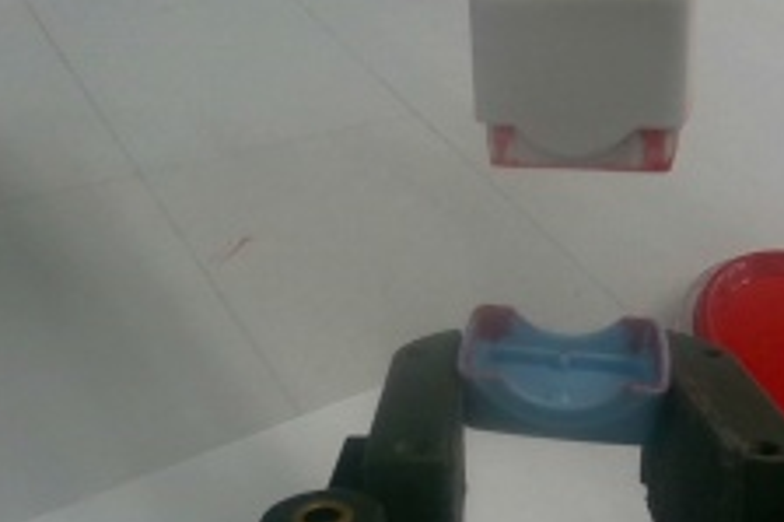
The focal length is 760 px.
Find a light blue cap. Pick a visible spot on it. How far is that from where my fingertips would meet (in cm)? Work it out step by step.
Where the fingertips would meet: pixel (549, 397), depth ≈ 11.2 cm
Light blue cap: pixel (572, 376), depth ≈ 8.4 cm
Ahead = object depth - fingertip depth = 8.4 - 11.2 = -2.8 cm
Right of the fingertips ≈ 0.0 cm
Down from the fingertips ≈ -0.4 cm
Distance = sqrt(ahead^2 + right^2 + down^2) = sqrt((-2.8)^2 + 0.0^2 + (-0.4)^2) = 2.8 cm
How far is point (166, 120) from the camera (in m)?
0.23
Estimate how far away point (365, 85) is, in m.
0.26
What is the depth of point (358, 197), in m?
0.22
